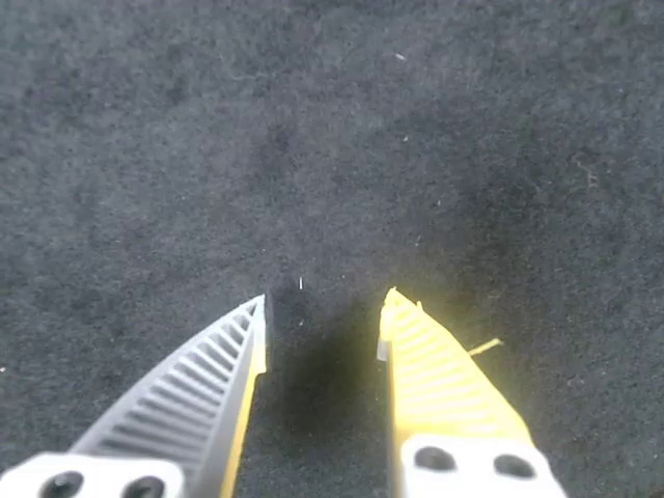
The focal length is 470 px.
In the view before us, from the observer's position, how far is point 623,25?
0.12 metres

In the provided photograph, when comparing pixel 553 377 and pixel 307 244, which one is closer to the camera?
pixel 307 244

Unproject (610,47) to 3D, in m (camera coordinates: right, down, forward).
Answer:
(0.074, -0.050, 0.120)

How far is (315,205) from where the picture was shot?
125mm

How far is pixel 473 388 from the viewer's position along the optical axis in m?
0.09

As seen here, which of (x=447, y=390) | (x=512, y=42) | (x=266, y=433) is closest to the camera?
(x=447, y=390)

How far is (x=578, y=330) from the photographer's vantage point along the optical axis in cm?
14.4

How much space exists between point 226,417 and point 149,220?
57 millimetres

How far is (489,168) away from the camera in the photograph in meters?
0.13

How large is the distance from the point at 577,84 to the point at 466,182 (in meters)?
0.04

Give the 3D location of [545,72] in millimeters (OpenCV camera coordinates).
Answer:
(57, -43, 120)

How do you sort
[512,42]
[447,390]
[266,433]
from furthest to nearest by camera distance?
[266,433], [512,42], [447,390]

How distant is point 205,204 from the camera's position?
0.12 metres

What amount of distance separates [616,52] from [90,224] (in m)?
0.14

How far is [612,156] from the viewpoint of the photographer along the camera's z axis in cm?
12.9

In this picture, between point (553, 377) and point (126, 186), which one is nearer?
point (126, 186)

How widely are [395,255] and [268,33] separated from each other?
6.5 centimetres

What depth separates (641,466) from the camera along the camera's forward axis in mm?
163

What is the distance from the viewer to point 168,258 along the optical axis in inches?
4.95

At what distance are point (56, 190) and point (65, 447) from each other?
0.08 m

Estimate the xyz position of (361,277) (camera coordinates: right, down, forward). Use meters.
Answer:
(0.012, 0.010, 0.132)

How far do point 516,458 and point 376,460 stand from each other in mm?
85

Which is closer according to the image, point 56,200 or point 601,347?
point 56,200
